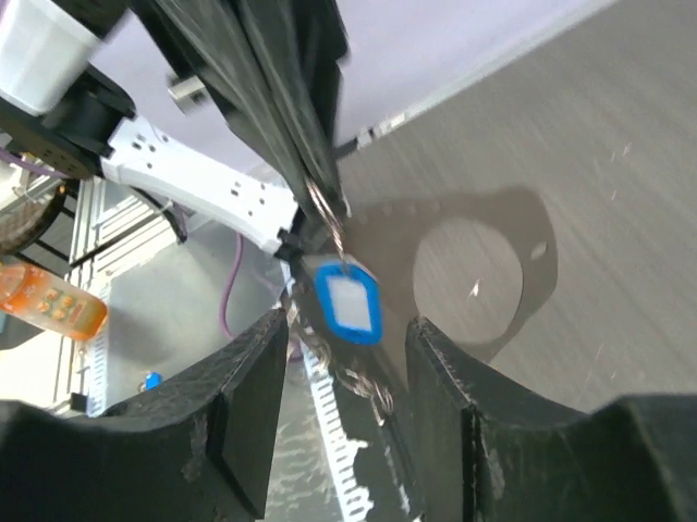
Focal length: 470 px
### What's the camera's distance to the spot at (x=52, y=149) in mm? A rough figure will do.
Judging by eye, the spot at (x=52, y=149) is 439 mm from the camera.

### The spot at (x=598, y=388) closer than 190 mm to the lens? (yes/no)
no

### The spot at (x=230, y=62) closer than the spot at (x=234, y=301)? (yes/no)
yes

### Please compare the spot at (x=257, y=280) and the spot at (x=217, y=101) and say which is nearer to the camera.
Between the spot at (x=257, y=280) and the spot at (x=217, y=101), the one that comes first in depth is the spot at (x=217, y=101).

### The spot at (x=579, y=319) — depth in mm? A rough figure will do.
The camera is separated from the spot at (x=579, y=319) by 477 mm.

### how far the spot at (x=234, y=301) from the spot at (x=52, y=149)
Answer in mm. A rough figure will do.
The distance from the spot at (x=234, y=301) to the spot at (x=52, y=149) is 328 mm.

